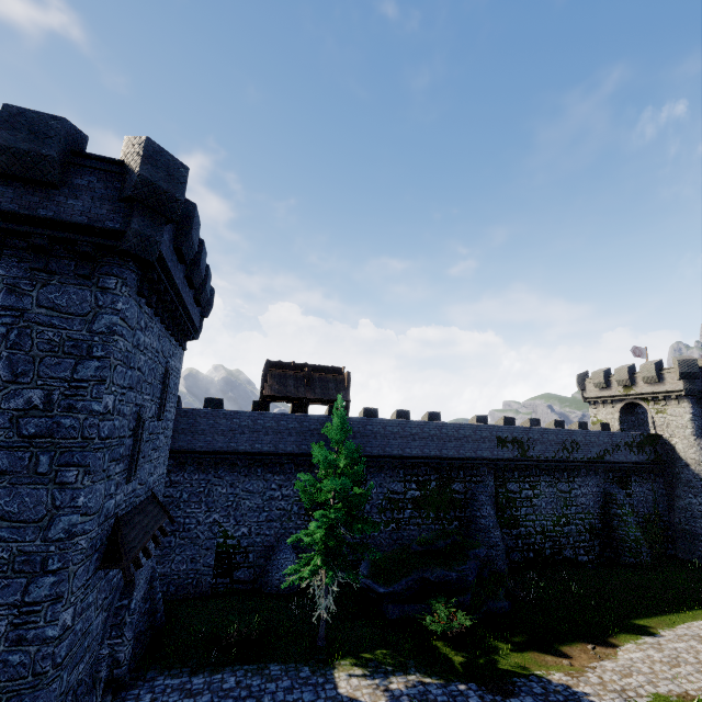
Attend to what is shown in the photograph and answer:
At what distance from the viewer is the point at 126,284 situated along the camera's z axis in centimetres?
974

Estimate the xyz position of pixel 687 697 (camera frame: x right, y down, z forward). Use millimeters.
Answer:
(12609, 12979, 13164)

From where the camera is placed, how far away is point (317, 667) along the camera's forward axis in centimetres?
1390

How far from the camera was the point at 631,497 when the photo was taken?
31.0m

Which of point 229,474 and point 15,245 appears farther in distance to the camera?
point 229,474

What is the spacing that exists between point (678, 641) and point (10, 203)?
31.0m

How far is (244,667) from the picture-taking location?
13.8 meters

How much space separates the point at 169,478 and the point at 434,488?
17.9m

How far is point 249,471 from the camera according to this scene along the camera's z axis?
22.4m

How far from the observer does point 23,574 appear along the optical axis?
7812mm

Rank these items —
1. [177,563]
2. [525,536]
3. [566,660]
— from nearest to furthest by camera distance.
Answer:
[566,660], [177,563], [525,536]

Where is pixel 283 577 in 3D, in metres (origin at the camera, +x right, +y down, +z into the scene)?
(-4.00, 13.44, 20.83)

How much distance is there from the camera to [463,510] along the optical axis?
85.9ft

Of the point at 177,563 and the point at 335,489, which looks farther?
the point at 177,563

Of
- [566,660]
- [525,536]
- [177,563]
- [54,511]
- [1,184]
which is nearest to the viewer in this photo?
[54,511]

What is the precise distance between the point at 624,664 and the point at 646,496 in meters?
22.1

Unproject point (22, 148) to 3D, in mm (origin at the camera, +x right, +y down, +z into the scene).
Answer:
(-8094, -4986, 8648)

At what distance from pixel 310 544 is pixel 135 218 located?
13.3 meters

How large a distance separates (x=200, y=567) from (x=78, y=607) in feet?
45.7

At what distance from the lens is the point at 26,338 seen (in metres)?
8.70

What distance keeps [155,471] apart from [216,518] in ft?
27.1

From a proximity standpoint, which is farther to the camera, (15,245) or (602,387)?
(602,387)

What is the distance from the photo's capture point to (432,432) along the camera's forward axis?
26.2 metres
